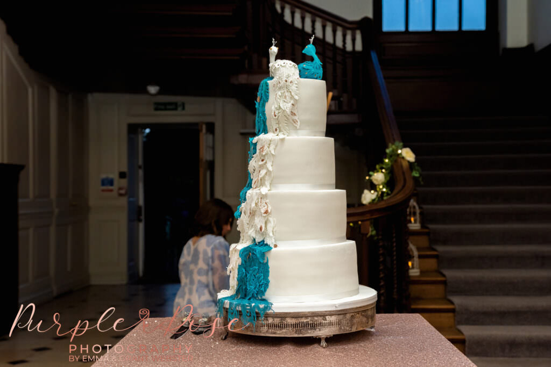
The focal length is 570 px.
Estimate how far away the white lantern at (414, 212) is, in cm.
521.9
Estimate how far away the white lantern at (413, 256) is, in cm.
460.5
